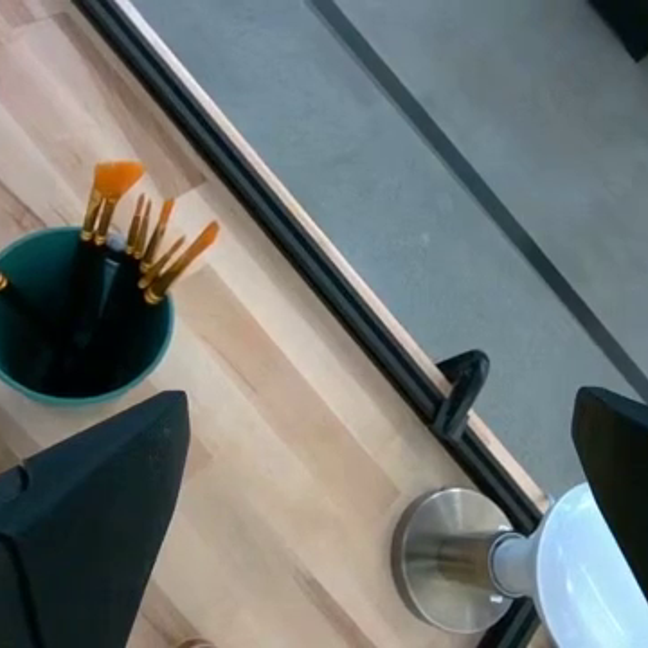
Q1. In a horizontally flipped, selfie-style version of this photo, is the black frame rail near (441, 407) on the left or right?
A1. Left

Q2. Looking at this photo, which side of the black frame rail near (441, 407) holds the green cup near (33, 260), left or right?
A2. Left

Q3. Shifting the gripper to the camera's right: is that moving closer to the green cup near (33, 260)?
A3. No

Q4. If you cut the picture in two and binned the half without the round metal stand near (454, 524), which half, left or right, did you bin?
A4. Left

